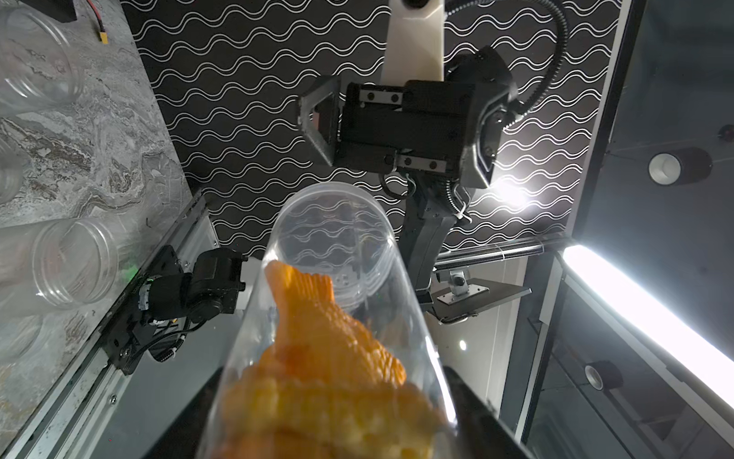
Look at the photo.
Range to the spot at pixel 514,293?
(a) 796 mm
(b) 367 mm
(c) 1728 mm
a
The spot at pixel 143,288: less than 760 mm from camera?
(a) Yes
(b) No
a
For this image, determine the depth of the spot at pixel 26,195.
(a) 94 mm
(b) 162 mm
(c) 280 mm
c
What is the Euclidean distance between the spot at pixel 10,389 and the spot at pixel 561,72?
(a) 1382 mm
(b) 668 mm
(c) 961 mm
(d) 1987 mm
c
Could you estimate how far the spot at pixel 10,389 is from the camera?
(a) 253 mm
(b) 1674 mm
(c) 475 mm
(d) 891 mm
a
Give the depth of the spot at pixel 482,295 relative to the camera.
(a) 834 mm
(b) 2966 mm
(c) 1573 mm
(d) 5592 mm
a
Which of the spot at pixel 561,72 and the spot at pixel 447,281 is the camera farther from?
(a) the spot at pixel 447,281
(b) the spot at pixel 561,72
a
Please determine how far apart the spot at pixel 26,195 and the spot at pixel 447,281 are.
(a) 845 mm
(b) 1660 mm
a
